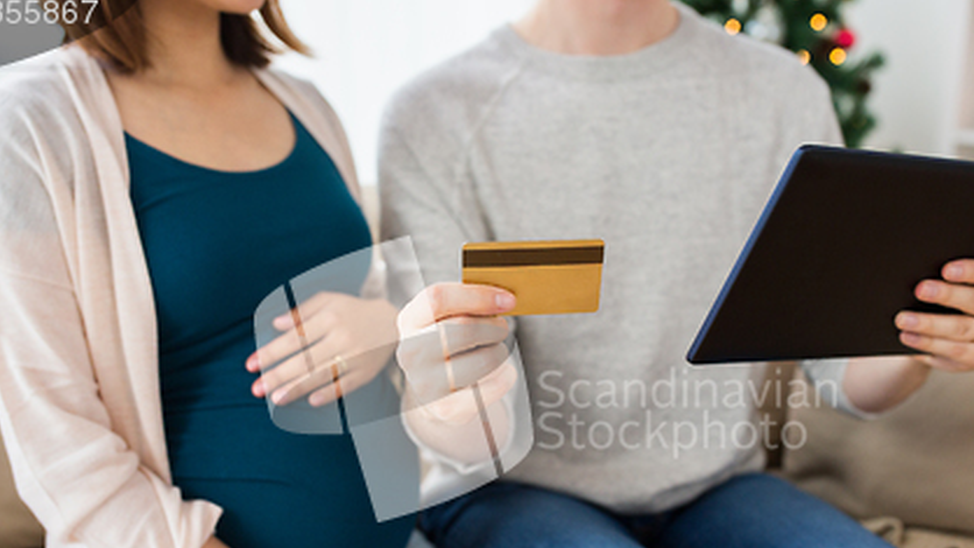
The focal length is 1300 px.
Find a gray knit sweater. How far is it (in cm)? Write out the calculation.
Location: (651, 213)
Edge pixels: (567, 59), (683, 502)
Size in pixels = √((683 - 567)² + (502 - 59)²) = 458 px
True size ≈ 41.6 cm
Distance from the camera = focal length · true size / size in pixels = 1300 · 41.6 / 458 = 118.1 cm
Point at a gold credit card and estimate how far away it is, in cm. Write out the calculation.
Location: (539, 274)
Edge pixels: (462, 262), (602, 280)
Size in pixels = √((602 - 462)² + (280 - 262)²) = 141 px
True size ≈ 9.2 cm
Distance from the camera = focal length · true size / size in pixels = 1300 · 9.2 / 141 = 84.8 cm
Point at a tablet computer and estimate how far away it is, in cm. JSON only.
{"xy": [860, 250], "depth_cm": 91.7}
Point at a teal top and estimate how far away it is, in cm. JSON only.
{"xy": [215, 346], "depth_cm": 103.0}
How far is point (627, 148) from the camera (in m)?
1.182
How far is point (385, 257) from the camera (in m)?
1.153
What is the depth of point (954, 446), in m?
1.261
